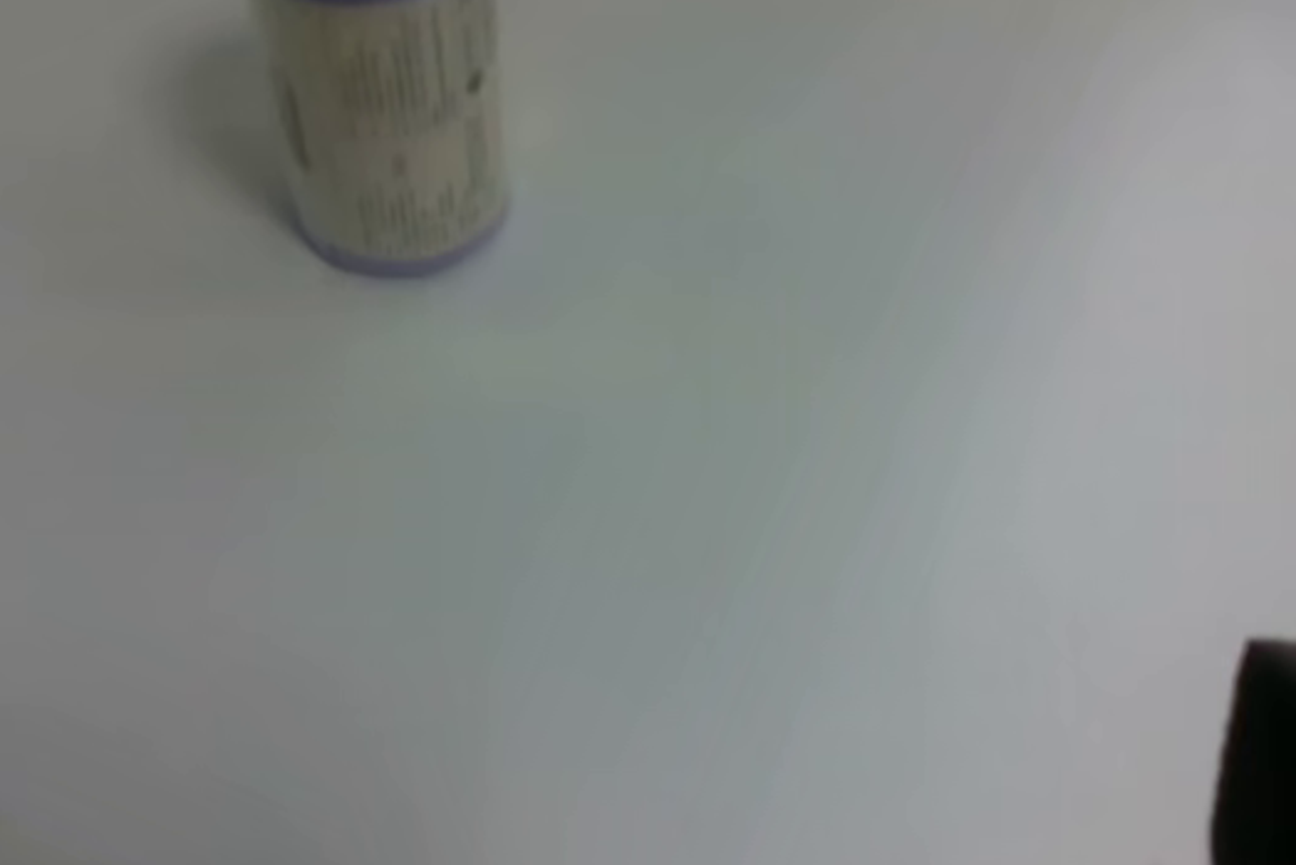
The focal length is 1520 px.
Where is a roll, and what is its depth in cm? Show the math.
Pixel: (377, 48)
Endpoints: (265, 51), (496, 40)
Span in the image = √((496 - 265)² + (51 - 40)²) = 231 px
True span ≈ 5.8 cm
Distance from the camera = focal length · true span / span in the image = 1520 · 5.8 / 231 = 38.2 cm
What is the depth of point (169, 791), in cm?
36.7
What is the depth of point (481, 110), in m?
0.415
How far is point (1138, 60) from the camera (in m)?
0.520
